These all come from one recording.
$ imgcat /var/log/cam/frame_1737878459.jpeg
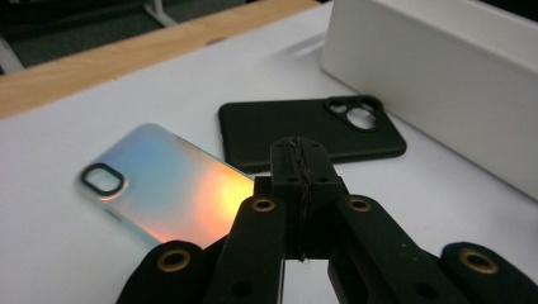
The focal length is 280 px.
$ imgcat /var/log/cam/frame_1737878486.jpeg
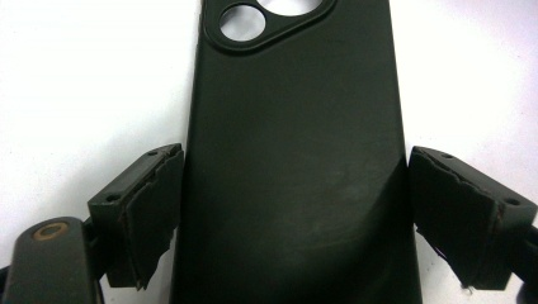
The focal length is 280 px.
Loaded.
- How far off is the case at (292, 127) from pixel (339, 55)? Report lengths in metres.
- 0.031 m
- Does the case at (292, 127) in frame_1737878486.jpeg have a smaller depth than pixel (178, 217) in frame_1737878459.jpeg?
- Yes
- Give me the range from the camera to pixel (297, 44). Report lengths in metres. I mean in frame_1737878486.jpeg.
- 0.096 m
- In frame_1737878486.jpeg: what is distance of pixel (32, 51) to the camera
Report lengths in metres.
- 0.114 m
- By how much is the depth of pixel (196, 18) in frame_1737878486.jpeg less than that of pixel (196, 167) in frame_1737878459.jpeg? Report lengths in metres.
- 0.084 m
